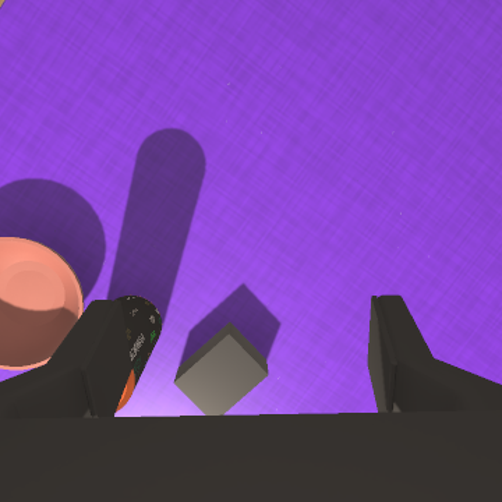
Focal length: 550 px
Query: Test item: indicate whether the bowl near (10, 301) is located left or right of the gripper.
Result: left
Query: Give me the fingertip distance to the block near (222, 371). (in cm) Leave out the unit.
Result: 33.8
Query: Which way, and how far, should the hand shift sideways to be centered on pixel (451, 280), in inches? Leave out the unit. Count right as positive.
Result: +6.5
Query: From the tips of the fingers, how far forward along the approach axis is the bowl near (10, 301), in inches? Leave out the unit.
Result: 11.4
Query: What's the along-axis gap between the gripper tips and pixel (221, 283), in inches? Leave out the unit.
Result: 12.2
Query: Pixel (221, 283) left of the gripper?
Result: Yep
